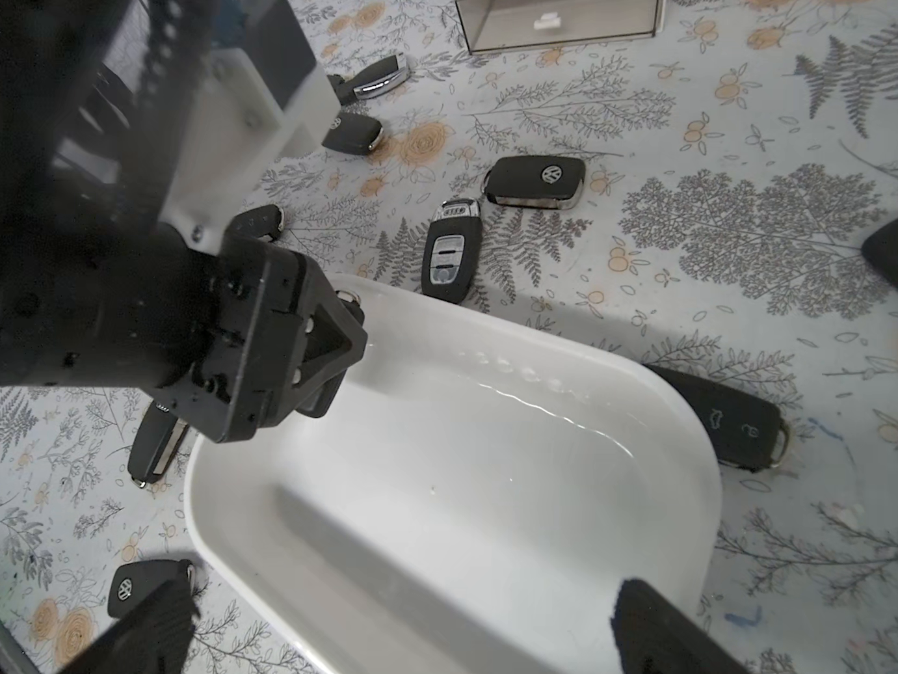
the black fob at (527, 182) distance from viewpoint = 12 inches
